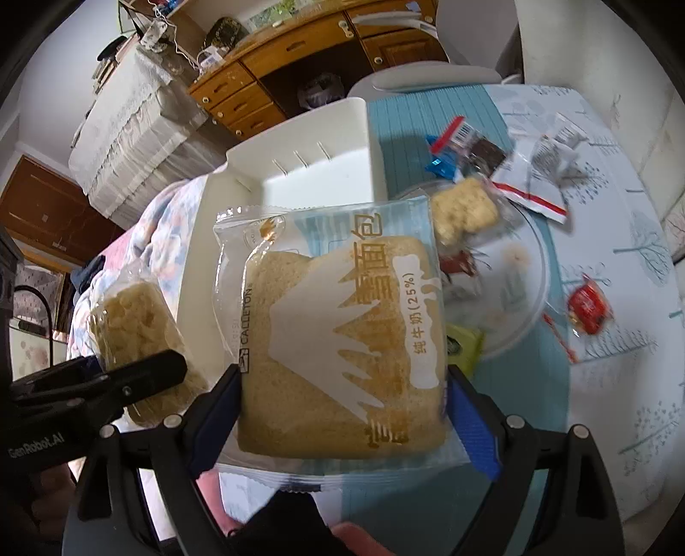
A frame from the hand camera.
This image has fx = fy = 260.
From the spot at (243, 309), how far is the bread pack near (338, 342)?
Approximately 4.5 centimetres
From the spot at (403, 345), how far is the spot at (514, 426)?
Approximately 5.4 centimetres
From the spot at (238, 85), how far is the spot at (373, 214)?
Approximately 128.3 centimetres
